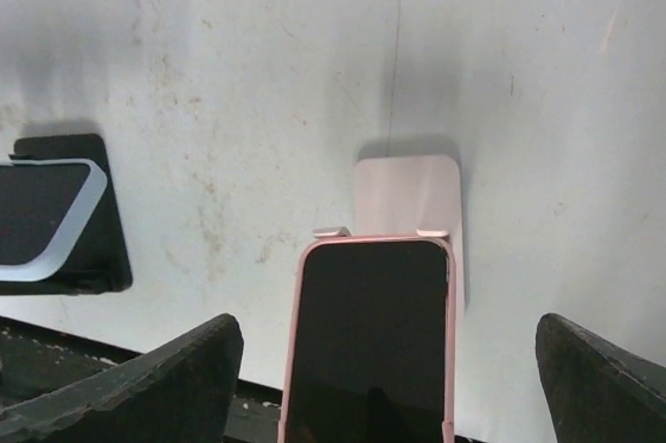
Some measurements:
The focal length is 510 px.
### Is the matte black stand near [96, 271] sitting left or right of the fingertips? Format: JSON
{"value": "left"}

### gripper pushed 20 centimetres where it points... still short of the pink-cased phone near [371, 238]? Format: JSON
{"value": false}

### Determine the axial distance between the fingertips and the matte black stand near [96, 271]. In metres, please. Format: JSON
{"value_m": 0.150}

